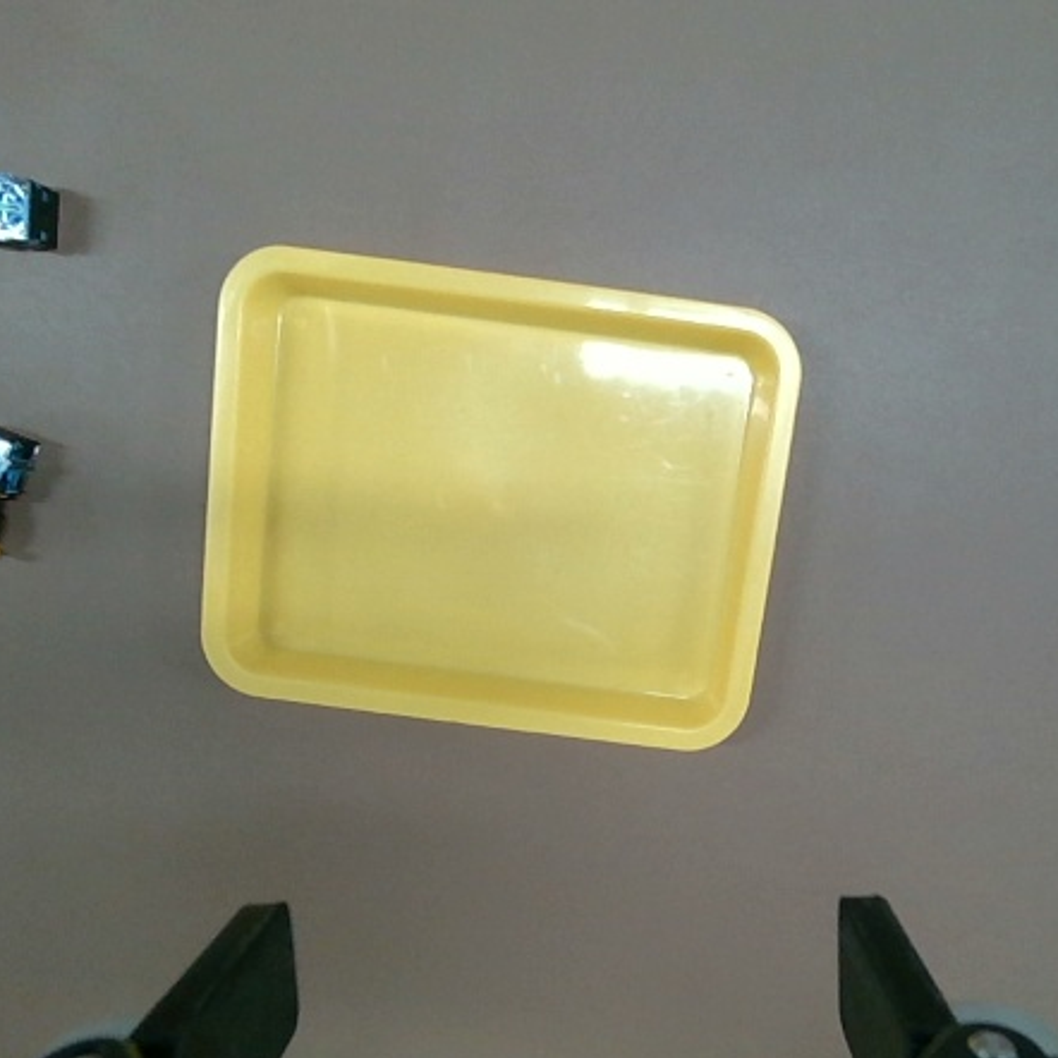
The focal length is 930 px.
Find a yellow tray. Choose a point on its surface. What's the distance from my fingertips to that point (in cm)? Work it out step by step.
Where the fingertips would meet: at (566, 915), depth ≈ 16.4 cm
Yellow tray: at (482, 530), depth ≈ 56.9 cm
Forward = object depth - fingertip depth = 56.9 - 16.4 = 40.5 cm
Right of the fingertips ≈ -7.8 cm
Down from the fingertips ≈ -8.9 cm
Distance = √(forward² + right² + down²) = √(40.5² + (-7.8)² + (-8.9)²) = 42.2 cm
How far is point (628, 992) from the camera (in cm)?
62.2
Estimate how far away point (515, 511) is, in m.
0.567
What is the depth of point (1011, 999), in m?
0.621
